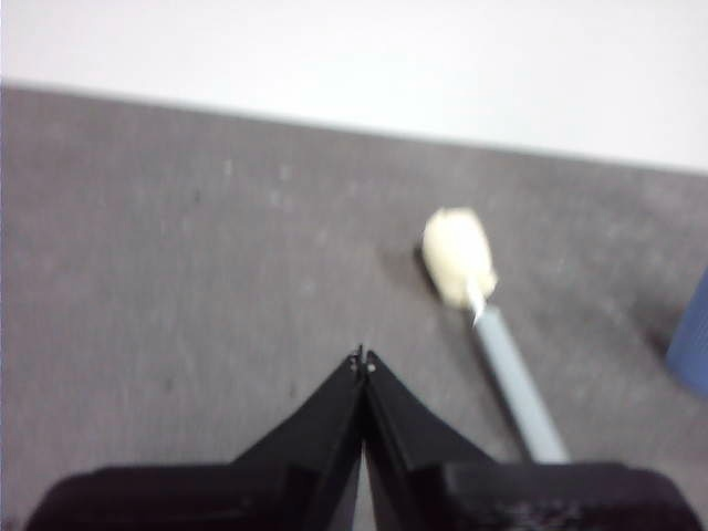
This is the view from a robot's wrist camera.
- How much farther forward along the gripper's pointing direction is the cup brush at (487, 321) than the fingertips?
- 22.9 cm
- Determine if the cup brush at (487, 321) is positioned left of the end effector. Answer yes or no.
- No
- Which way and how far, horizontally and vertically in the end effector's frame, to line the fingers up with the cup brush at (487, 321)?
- Right 9.5 cm; down 10.2 cm
